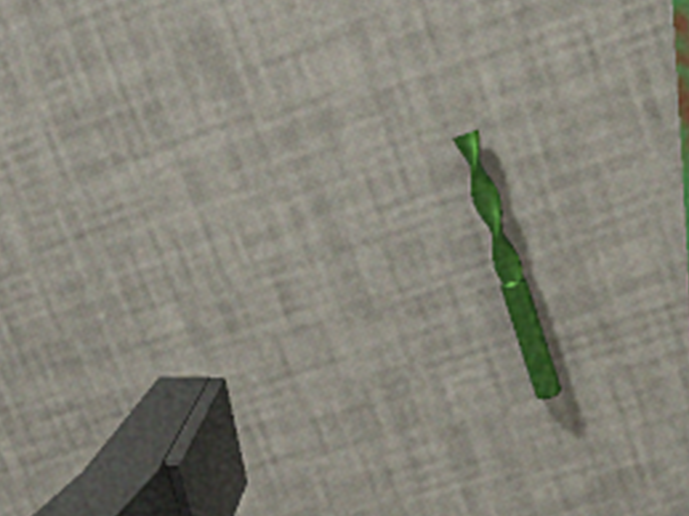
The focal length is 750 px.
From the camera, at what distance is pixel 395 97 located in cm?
17.7

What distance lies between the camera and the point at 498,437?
0.183 metres

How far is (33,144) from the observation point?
20.2 cm

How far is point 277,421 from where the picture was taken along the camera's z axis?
0.197 metres

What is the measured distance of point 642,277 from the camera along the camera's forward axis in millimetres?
168
